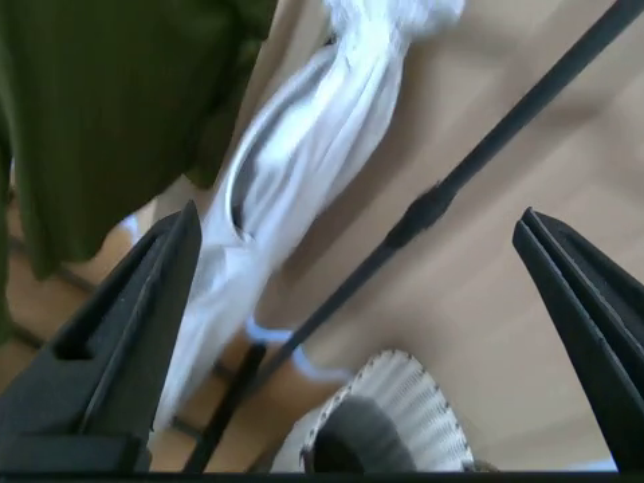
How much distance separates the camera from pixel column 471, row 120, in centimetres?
64.1 cm
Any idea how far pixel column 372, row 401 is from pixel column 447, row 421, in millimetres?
176 mm
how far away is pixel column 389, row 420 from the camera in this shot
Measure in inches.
34.8 in
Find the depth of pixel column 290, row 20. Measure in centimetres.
60.8 cm
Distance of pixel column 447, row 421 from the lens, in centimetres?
76.4 cm
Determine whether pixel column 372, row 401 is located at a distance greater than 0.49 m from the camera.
Yes
